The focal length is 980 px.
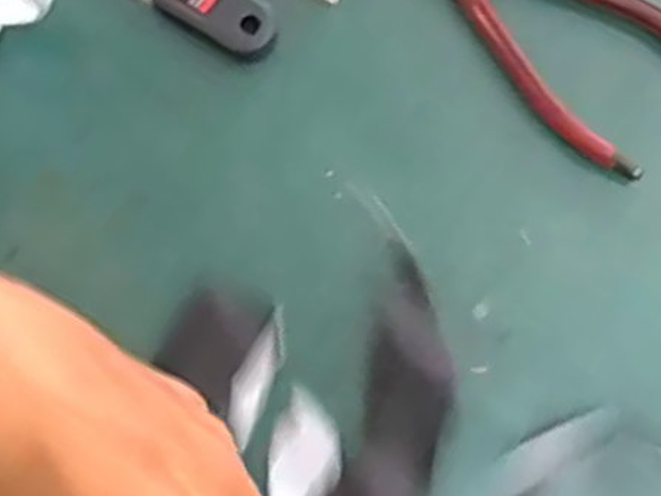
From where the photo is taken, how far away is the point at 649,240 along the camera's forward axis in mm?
371

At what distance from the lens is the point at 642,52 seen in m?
0.388

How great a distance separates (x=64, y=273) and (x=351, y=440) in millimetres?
127

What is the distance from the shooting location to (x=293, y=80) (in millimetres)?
388

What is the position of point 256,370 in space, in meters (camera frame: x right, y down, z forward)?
(-0.027, 0.045, 0.365)

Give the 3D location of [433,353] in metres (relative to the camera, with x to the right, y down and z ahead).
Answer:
(0.039, 0.040, 0.366)

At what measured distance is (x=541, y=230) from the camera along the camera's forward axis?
37.5 cm

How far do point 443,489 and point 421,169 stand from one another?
12.0cm

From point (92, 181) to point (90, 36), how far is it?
0.061 meters

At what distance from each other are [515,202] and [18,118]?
202 millimetres

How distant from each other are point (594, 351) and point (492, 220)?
2.46 inches

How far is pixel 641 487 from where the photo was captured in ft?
1.148

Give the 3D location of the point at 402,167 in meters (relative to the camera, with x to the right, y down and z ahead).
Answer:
(0.028, -0.032, 0.380)

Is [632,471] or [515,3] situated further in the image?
[515,3]

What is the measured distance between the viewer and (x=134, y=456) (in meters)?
0.233

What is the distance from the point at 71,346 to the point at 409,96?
193 mm

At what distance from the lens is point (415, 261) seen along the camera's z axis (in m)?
0.371

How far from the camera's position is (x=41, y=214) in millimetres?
388

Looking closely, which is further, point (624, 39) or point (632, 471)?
point (624, 39)

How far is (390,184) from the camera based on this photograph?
37.9cm
